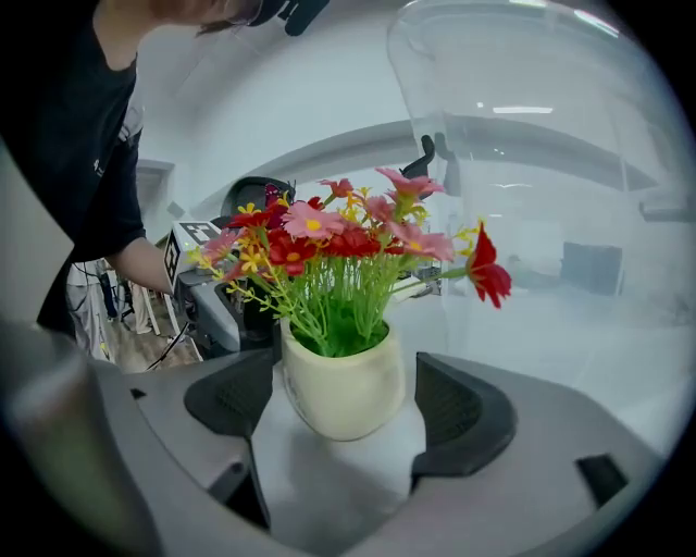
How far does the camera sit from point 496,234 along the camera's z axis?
0.655 meters

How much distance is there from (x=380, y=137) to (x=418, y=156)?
0.234m

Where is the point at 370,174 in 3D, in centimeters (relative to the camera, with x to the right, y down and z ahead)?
(14.0, -56.6, 85.7)

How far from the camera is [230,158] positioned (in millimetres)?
1069

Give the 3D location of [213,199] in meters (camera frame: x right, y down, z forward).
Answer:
(-1.358, -0.757, 1.342)

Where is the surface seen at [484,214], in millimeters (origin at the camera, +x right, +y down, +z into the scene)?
(707, -298, 667)

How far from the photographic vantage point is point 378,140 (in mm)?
785

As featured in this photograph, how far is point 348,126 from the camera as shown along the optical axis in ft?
2.286

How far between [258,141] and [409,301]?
1.409m

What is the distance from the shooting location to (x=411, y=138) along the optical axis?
0.723 m

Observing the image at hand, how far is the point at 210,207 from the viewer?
146.7 centimetres

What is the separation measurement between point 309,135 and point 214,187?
1108 mm

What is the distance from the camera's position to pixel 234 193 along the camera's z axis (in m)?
0.475

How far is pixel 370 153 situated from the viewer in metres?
0.829

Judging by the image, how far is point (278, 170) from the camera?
1.064 metres
